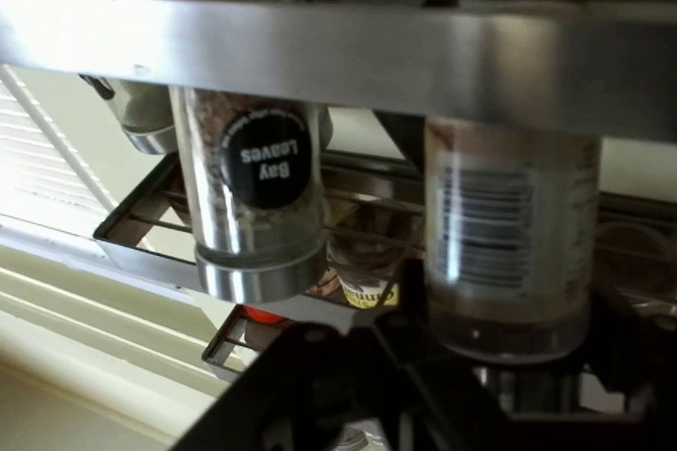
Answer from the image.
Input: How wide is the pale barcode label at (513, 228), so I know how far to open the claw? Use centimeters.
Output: 2.1 cm
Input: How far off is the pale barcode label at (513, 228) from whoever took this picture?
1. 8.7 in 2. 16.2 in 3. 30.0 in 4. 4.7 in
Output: 4. 4.7 in
